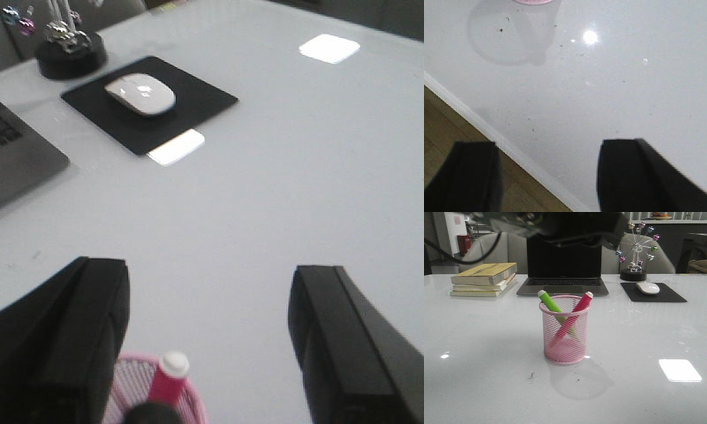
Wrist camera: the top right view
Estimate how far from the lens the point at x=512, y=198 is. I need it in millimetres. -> Depth: 1055 mm.
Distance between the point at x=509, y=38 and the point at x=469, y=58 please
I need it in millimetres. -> About 46 mm.
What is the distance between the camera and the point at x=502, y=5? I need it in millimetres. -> Somewhere near 402 mm.
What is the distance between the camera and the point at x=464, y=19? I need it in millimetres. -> It's 391 mm away.
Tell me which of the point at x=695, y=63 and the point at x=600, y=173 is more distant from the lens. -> The point at x=695, y=63 lies farther out.
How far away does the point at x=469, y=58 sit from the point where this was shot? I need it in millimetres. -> Estimated at 373 mm.
